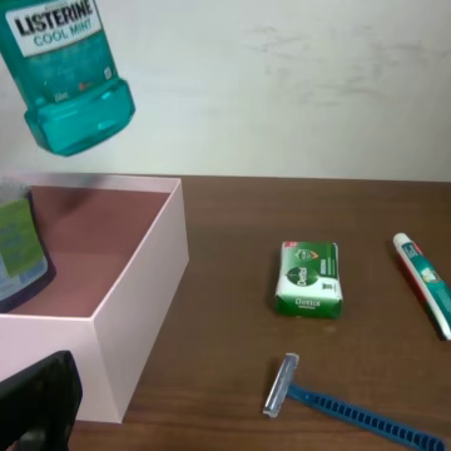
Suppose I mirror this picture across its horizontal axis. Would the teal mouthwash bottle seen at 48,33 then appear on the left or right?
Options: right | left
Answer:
left
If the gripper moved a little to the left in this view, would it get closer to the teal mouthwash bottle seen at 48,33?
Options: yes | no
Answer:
yes
